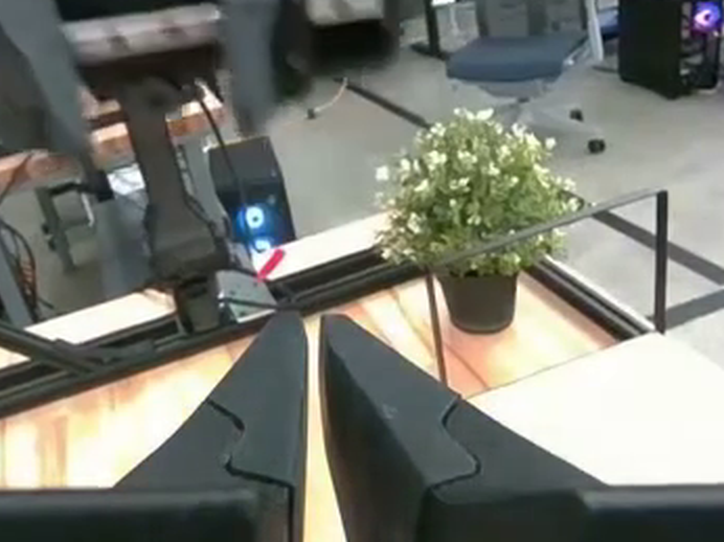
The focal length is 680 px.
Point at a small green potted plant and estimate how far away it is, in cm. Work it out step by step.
Location: (471, 189)
Edge pixels: (395, 160), (541, 258)
Size in the image = √((541 - 395)² + (258 - 160)²) = 176 px
Physical size ≈ 16.4 cm
Distance = focal length · physical size / size in the image = 680 · 16.4 / 176 = 63.4 cm
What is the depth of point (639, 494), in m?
0.036
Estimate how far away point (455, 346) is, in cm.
71.6
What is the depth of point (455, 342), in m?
0.724
